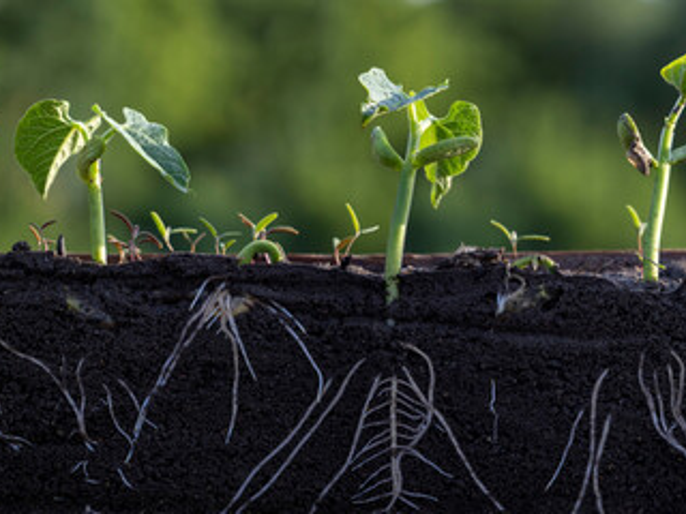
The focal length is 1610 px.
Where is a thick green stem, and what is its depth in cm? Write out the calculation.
Location: (659, 200)
Opposite edges: (648, 281), (678, 99)
Apparent size = sqrt((678 - 648)**2 + (281 - 99)**2) = 184 px
Physical size ~ 7.7 cm
Distance = focal length * physical size / apparent size = 1610 * 7.7 / 184 = 67.4 cm
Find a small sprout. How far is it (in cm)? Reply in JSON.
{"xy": [667, 157], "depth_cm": 65.7}
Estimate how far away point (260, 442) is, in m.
0.638
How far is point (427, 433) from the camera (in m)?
0.634
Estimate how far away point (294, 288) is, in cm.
63.9
